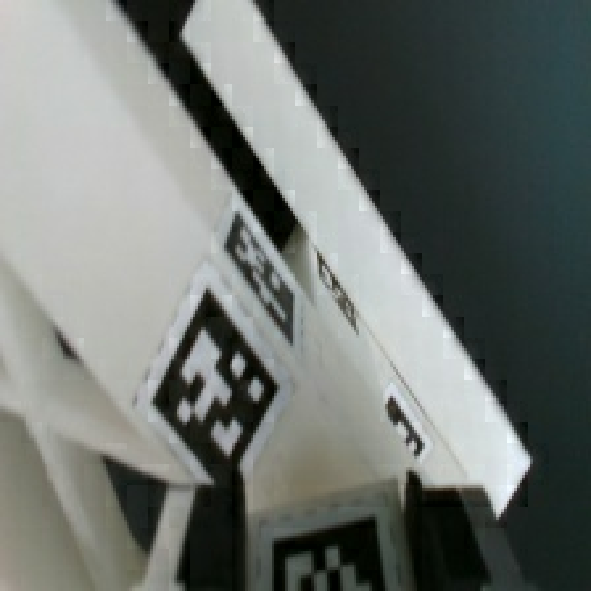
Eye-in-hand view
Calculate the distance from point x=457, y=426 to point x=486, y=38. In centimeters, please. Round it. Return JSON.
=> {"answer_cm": 9}
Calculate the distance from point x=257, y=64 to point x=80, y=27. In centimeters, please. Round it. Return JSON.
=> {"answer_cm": 7}
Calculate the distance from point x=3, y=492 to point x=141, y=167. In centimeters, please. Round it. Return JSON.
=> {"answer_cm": 7}
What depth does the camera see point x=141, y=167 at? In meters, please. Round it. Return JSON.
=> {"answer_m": 0.08}
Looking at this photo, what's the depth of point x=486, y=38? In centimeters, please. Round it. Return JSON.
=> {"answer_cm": 18}
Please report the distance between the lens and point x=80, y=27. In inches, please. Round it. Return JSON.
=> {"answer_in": 3}
